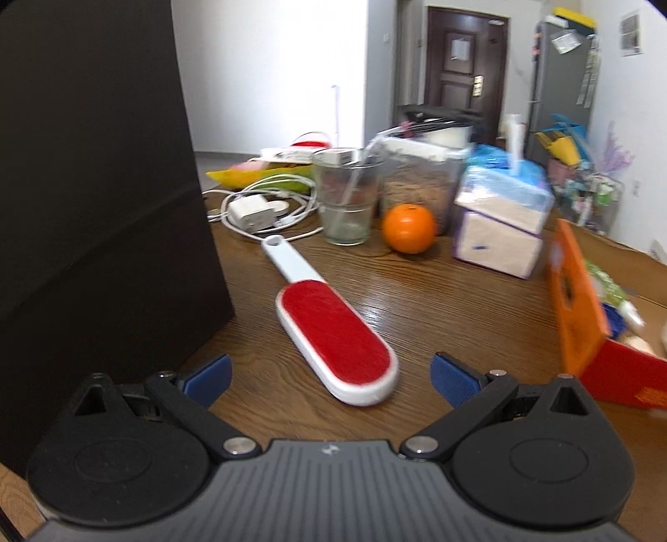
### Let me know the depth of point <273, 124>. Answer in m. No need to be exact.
~2.73 m.

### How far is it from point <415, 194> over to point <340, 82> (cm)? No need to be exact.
~240 cm.

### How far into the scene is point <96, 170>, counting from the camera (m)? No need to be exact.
~0.14 m.

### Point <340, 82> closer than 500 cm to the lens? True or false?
True.

